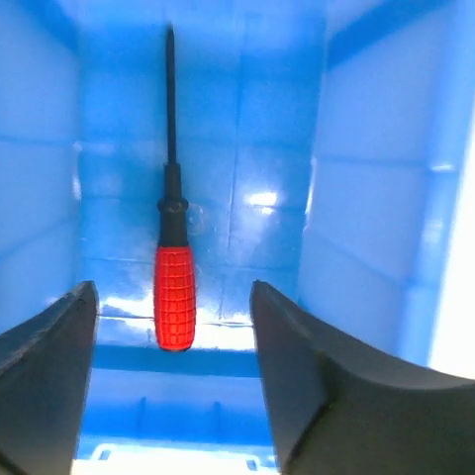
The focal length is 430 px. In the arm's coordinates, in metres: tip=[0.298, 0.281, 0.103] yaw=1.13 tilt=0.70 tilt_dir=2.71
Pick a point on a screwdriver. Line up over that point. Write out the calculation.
Screwdriver: at (174, 297)
Spot straight below the gripper: (179, 246)
Offset right in the image ≈ -0.002 m
Offset up in the image ≈ -0.025 m
Image right, in the arm's axes = (cos(yaw), sin(yaw)) = (cos(1.13), sin(1.13)) = (0.427, 0.904)
Image up, in the arm's axes = (-sin(yaw), cos(yaw)) = (-0.904, 0.427)
Move = offset right × image right + offset up × image up = -0.002 × (0.427, 0.904) + (-0.025) × (-0.904, 0.427) = (0.022, -0.012) m
Target = tip + move = (0.298, 0.281) + (0.022, -0.012) = (0.320, 0.269) m
Distance to move = √(0.022² + (-0.012)²) = 0.025 m
Lined up already (within 0.02 m)? 0.025 ≥ 0.02, so no
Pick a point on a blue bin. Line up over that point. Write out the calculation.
Blue bin: at (17, 178)
Spot straight below the gripper: (179, 246)
Offset right in the image ≈ -0.059 m
Offset up in the image ≈ 0.038 m
Image right, in the arm's axes = (cos(yaw), sin(yaw)) = (cos(1.13), sin(1.13)) = (0.427, 0.904)
Image up, in the arm's axes = (-sin(yaw), cos(yaw)) = (-0.904, 0.427)
Move = offset right × image right + offset up × image up = -0.059 × (0.427, 0.904) + 0.038 × (-0.904, 0.427) = (-0.060, -0.037) m
Target = tip + move = (0.298, 0.281) + (-0.060, -0.037) = (0.238, 0.244) m
Distance to move = √((-0.060)² + (-0.037)²) = 0.070 m
Lined up already (within 0.02 m)? 0.070 ≥ 0.02, so no
